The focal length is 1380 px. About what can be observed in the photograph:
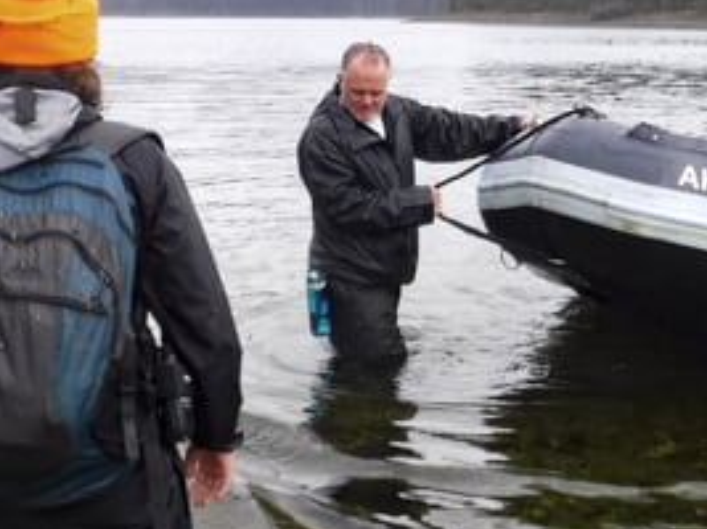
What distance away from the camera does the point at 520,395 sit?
7.84m

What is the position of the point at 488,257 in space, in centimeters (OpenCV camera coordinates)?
(121, -6, 1234)

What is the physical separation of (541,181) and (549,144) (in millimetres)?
225

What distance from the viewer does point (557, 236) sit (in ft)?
26.0

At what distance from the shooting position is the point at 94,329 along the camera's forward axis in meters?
2.83

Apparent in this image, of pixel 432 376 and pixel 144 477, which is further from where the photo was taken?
pixel 432 376

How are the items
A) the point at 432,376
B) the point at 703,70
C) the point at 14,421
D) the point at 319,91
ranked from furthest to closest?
the point at 703,70 > the point at 319,91 > the point at 432,376 > the point at 14,421

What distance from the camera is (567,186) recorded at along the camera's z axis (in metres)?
7.73

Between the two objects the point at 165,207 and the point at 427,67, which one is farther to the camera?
the point at 427,67

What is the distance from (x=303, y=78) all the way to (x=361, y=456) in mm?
37797

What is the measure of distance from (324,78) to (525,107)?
16027 mm

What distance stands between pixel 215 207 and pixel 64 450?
41.8 ft

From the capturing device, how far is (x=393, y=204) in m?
7.34

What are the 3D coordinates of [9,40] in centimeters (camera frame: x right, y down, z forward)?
(-76, -49, 307)

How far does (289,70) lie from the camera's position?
49.6 metres

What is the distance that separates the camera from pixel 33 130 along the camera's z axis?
114 inches

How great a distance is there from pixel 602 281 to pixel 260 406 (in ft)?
7.08

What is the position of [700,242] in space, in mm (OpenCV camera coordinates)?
(1885, -120, 7522)

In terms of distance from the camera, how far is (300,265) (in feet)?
39.2

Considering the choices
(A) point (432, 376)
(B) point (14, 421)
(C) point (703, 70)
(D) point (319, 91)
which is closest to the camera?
(B) point (14, 421)

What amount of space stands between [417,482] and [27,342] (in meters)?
3.80

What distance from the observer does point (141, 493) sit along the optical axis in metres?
3.05

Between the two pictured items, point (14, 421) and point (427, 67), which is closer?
point (14, 421)
